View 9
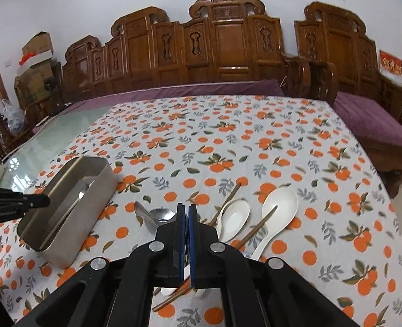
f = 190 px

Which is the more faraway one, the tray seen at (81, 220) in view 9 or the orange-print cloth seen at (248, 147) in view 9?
The orange-print cloth.
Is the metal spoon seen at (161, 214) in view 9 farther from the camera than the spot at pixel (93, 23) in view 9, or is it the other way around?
The spot at pixel (93, 23) in view 9.
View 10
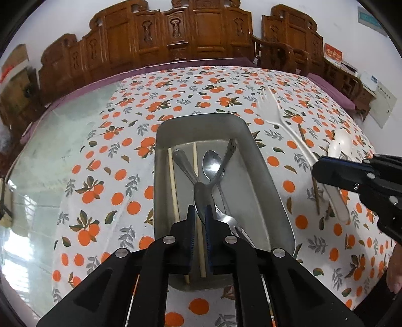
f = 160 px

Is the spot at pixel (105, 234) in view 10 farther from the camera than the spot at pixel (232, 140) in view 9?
No.
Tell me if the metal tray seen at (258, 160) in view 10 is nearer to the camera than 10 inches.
Yes.
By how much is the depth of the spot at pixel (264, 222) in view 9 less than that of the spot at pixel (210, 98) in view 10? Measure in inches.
4.3 inches.
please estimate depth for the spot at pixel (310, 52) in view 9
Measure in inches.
36.1 inches.
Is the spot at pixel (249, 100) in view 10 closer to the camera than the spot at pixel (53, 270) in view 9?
No.
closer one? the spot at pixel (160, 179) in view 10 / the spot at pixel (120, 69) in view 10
The spot at pixel (160, 179) in view 10.
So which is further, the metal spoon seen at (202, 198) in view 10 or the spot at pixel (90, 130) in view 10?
The spot at pixel (90, 130) in view 10.
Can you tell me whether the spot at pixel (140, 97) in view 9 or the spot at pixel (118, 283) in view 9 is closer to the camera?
The spot at pixel (118, 283) in view 9.
